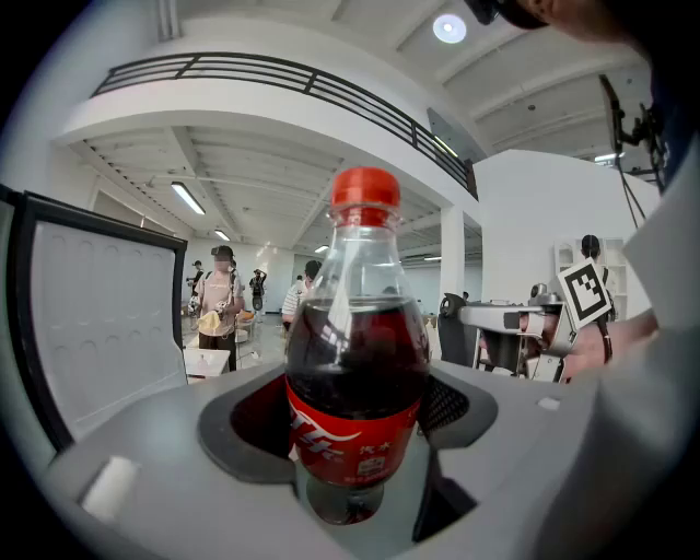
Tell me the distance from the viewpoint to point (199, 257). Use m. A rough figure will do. 3.9
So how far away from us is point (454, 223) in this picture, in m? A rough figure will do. 2.0
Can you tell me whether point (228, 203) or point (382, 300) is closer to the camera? point (382, 300)
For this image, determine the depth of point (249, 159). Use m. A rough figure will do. 1.6
